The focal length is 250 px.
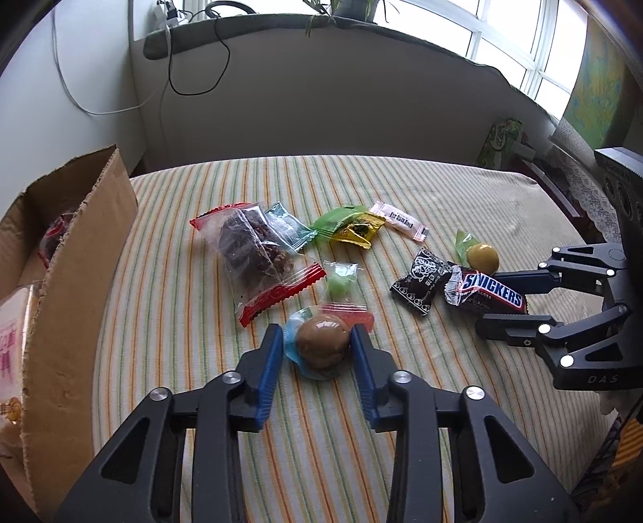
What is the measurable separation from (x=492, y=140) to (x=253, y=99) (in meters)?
0.806

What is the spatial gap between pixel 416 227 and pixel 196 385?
7.34 inches

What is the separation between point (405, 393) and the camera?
6.8 centimetres

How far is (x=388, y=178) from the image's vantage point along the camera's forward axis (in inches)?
9.02

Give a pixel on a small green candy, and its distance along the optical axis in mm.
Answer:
(340, 282), 139 mm

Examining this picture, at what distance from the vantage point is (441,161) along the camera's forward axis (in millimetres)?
725

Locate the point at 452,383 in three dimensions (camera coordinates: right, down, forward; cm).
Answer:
(7.8, 6.7, 11.5)

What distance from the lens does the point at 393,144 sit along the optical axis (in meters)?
0.647

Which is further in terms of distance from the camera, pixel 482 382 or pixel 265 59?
pixel 265 59

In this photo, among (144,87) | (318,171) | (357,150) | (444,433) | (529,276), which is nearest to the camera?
(444,433)

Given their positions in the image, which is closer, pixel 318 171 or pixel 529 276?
pixel 529 276

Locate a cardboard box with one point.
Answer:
(76,258)

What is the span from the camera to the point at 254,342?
0.401ft

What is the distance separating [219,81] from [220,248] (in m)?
0.524

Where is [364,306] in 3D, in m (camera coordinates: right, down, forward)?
(0.028, 0.023, 0.142)

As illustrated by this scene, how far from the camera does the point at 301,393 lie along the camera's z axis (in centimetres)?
10.9

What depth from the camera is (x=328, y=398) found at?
109 millimetres

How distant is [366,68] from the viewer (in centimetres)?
44.9

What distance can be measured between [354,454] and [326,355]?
0.173 feet

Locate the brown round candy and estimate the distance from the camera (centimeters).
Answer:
[322,342], 11.2 centimeters
